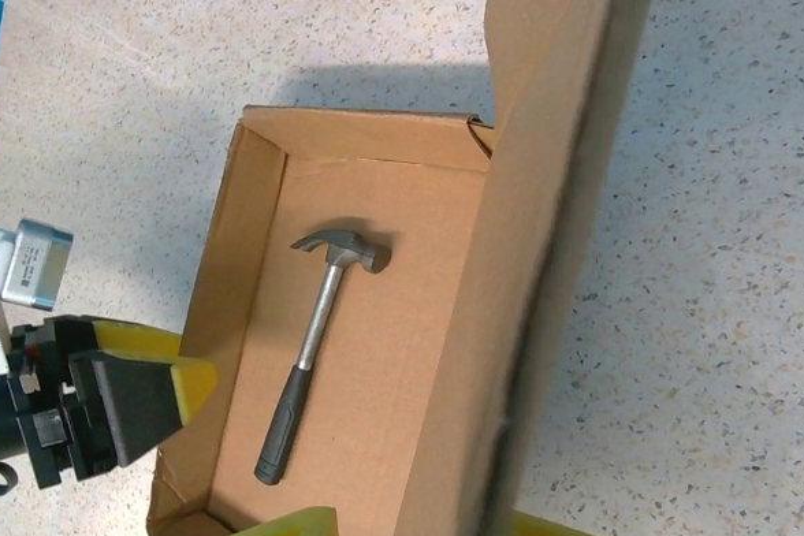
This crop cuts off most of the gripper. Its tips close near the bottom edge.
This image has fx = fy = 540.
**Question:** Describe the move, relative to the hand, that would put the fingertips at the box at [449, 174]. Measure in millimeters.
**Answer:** 26 millimetres right; 18 millimetres up; 248 millimetres forward

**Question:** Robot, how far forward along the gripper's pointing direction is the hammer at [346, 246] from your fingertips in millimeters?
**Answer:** 244 millimetres

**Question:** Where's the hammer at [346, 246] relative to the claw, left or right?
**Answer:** Left

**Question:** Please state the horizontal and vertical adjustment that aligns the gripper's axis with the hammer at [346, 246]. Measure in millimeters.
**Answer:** 34 millimetres left; 24 millimetres down

